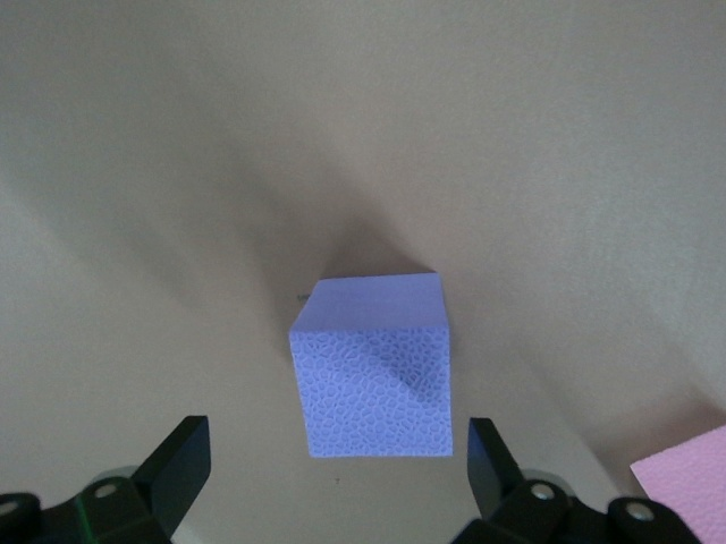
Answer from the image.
What's the camera depth reading for the point at (216, 253) (centimeters)? Roughly is fine. Number only.
Answer: 22
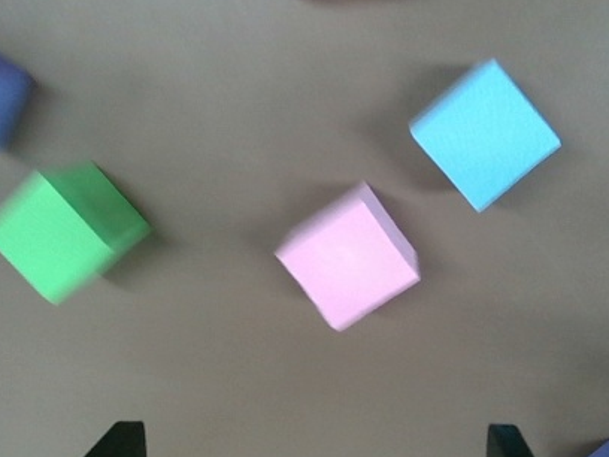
What's the camera depth reading for the point at (451, 153) (centimeters)? Roughly is fine. Number only.
Answer: 32
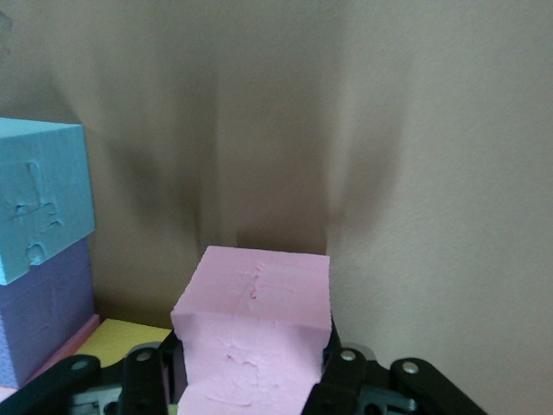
What's the camera depth reading for the point at (429, 44) (centimeters)? Roughly is fine. Number only.
Answer: 14
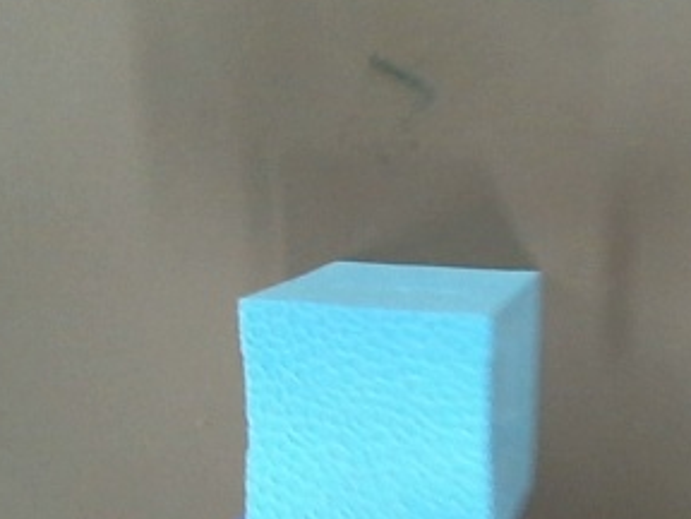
What's the camera depth reading for the point at (106, 402) (centimeters)? Roughly is fine. Number only.
Answer: 30
